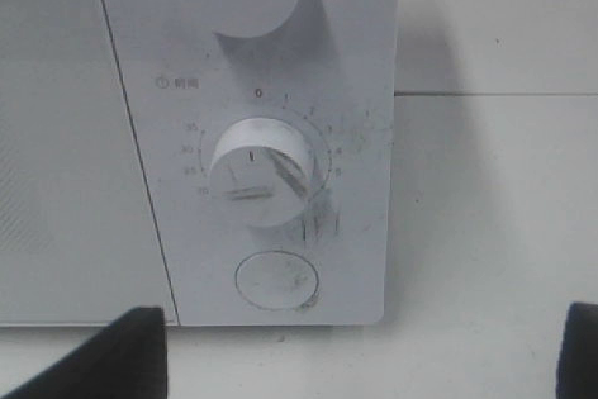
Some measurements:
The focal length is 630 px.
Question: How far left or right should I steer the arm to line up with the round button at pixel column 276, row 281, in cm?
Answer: Left 3.5 centimeters

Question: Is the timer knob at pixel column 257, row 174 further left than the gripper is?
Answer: Yep

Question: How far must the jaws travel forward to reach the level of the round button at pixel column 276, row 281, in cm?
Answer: Around 14.3 centimeters

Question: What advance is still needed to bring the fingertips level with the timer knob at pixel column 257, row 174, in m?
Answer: Around 0.110 meters

